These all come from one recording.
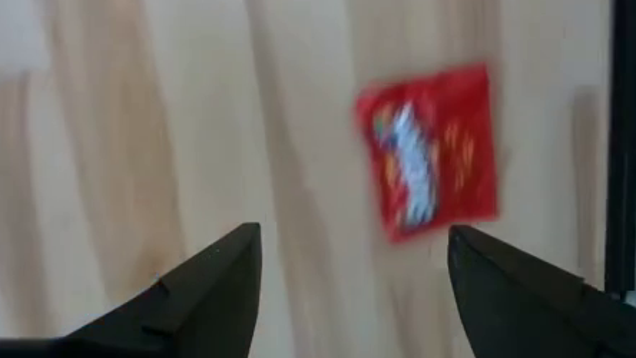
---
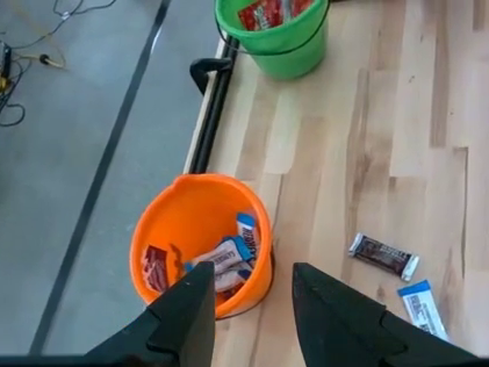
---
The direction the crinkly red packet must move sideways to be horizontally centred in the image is right.
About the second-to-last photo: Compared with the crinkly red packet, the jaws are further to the left in the image.
